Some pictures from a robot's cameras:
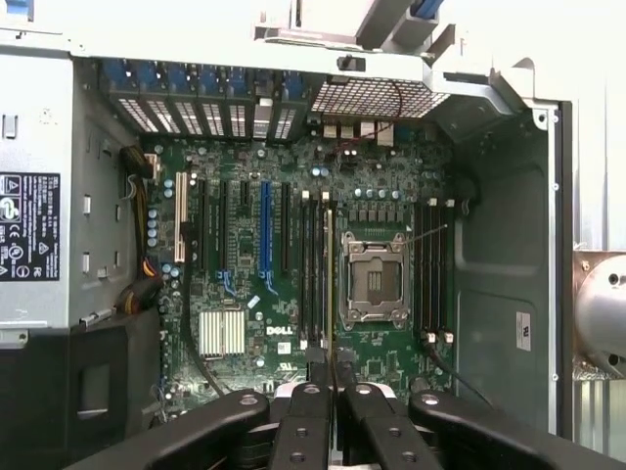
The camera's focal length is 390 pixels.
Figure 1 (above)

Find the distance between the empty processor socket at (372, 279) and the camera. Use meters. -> 0.408 m
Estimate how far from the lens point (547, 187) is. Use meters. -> 0.283 m
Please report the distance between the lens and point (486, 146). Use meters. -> 0.364 m
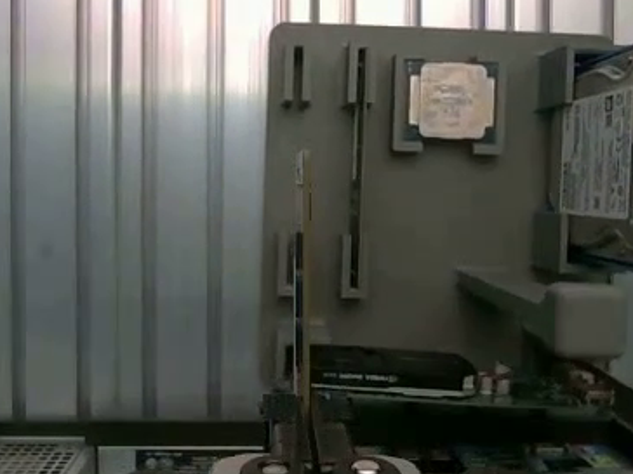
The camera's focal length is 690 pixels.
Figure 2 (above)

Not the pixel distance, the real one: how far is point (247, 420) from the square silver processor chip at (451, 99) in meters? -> 0.222 m
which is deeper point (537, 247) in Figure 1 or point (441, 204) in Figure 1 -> point (441, 204) in Figure 1
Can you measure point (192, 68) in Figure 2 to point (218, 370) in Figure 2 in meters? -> 0.183 m
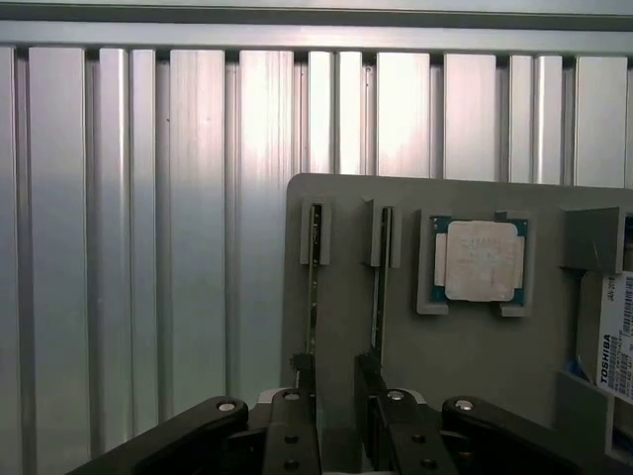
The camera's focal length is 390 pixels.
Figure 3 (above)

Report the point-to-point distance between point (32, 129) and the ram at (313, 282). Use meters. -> 0.184 m
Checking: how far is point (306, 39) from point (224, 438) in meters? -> 0.214 m
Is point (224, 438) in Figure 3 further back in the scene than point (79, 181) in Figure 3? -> no
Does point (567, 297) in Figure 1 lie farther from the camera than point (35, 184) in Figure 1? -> yes
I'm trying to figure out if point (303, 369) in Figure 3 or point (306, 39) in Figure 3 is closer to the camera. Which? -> point (303, 369) in Figure 3
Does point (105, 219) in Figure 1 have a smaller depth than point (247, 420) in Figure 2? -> yes
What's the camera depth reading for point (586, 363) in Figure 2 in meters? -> 0.373 m
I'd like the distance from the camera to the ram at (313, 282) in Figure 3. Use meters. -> 0.212 m
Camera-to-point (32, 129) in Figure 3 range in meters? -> 0.222 m
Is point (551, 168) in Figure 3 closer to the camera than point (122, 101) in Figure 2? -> yes
